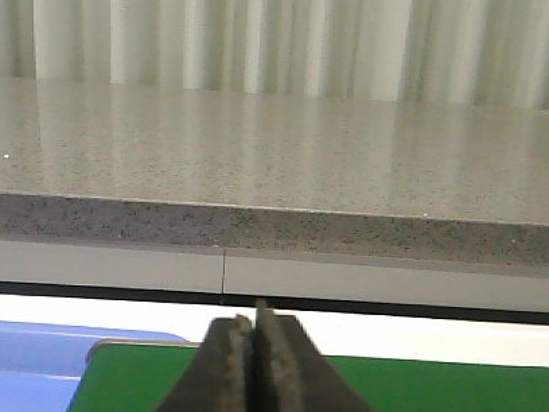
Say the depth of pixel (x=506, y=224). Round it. 56 centimetres
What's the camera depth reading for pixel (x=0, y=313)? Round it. 55 centimetres
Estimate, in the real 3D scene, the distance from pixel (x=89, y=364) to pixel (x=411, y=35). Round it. 79 centimetres
